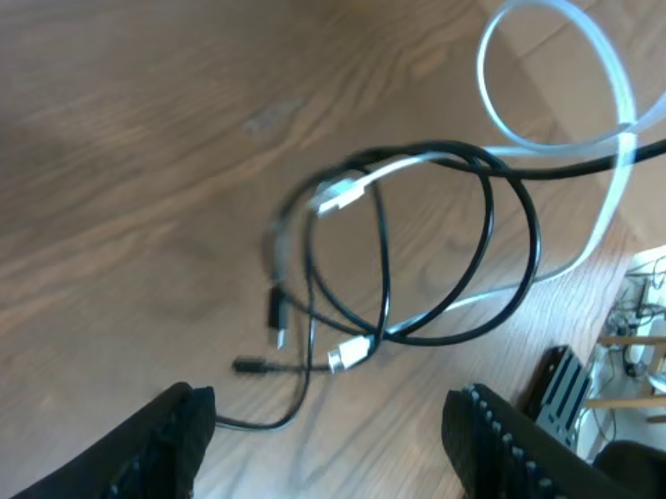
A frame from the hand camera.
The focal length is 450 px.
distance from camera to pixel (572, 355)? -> 0.571 m.
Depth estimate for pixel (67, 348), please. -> 0.307 m.
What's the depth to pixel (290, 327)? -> 0.400 m.
